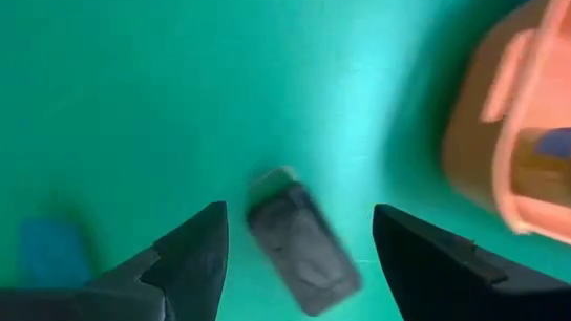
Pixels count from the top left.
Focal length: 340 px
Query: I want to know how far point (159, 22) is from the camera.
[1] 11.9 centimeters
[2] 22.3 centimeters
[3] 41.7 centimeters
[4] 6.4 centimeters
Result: [2] 22.3 centimeters
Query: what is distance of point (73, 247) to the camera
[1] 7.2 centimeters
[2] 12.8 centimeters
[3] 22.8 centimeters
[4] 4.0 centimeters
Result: [3] 22.8 centimeters
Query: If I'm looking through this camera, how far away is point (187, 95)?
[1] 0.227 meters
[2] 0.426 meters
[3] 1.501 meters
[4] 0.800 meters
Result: [1] 0.227 meters
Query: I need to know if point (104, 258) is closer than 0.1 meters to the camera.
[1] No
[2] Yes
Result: [1] No
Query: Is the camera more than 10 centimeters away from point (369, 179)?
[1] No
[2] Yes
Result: [2] Yes
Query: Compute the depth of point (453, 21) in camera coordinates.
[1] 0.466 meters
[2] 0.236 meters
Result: [2] 0.236 meters
